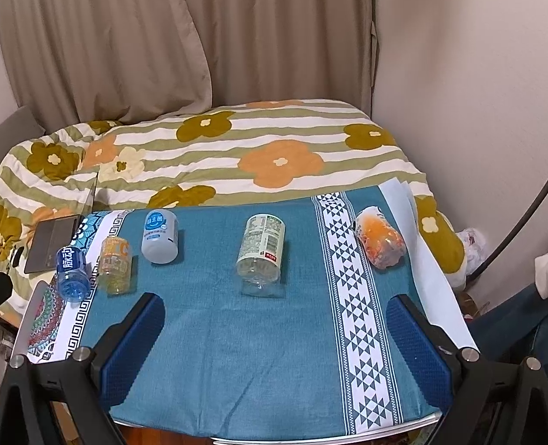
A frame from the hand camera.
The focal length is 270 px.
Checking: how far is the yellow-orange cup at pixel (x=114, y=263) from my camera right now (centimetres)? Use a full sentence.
In this image, the depth of the yellow-orange cup at pixel (x=114, y=263) is roughly 36cm.
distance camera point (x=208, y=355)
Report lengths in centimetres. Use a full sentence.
The camera is separated from point (x=208, y=355) by 31cm.
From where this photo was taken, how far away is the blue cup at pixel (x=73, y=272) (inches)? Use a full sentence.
From the viewpoint of this photo, the blue cup at pixel (x=73, y=272) is 13in away.
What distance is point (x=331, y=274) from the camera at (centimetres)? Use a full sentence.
Seen from the camera, point (x=331, y=274) lies at a depth of 39cm.
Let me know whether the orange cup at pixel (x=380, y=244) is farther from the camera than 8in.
Yes
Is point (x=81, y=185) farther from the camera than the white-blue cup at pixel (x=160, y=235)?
Yes
